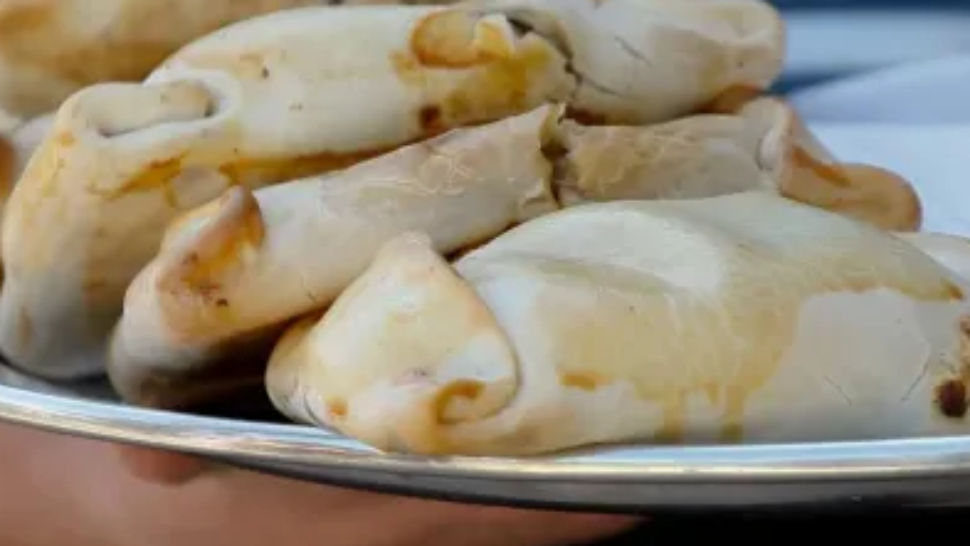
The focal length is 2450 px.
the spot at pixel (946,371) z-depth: 37.4 centimetres.
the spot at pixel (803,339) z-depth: 37.3 centimetres.
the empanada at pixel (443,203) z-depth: 40.2 centimetres.
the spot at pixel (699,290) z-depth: 37.6 centimetres.
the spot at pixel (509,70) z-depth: 42.3 centimetres.
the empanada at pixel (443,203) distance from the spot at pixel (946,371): 8.5 centimetres.
